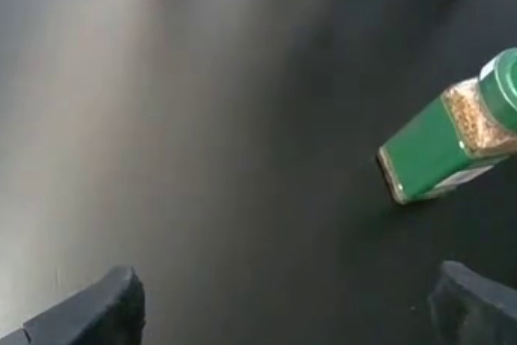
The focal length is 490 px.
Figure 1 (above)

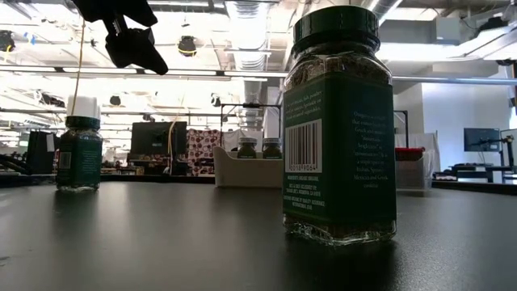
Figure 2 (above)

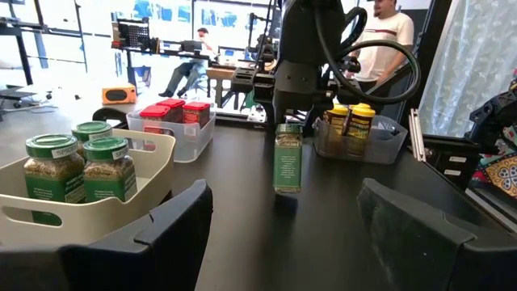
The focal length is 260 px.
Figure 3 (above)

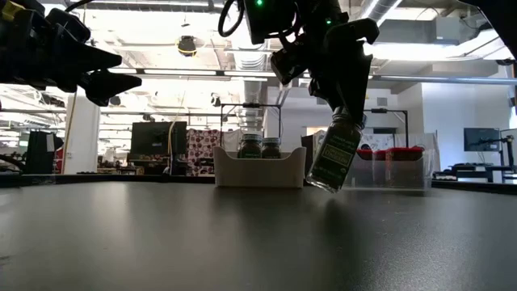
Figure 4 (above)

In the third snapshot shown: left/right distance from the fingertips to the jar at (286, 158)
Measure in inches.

right: 1.1

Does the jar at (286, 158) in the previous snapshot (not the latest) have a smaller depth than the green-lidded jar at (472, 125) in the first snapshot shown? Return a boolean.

False

